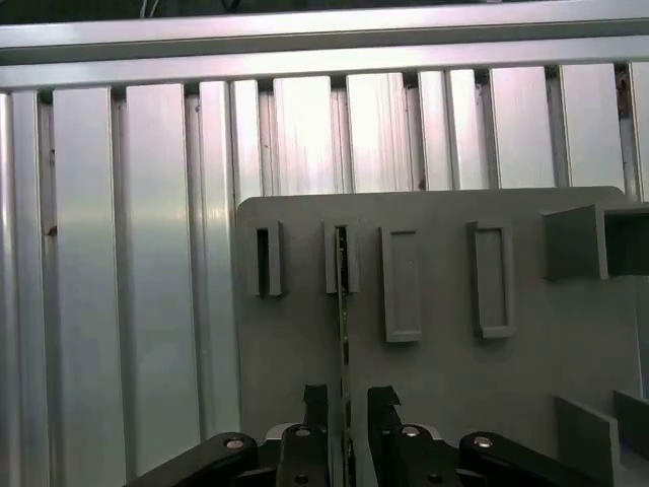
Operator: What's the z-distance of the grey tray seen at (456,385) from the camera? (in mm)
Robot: 205 mm
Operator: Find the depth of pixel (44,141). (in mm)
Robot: 220 mm
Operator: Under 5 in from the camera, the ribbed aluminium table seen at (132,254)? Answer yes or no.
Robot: no
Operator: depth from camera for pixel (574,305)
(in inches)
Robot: 8.2 in
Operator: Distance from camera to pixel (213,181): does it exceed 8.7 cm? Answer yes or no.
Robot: yes
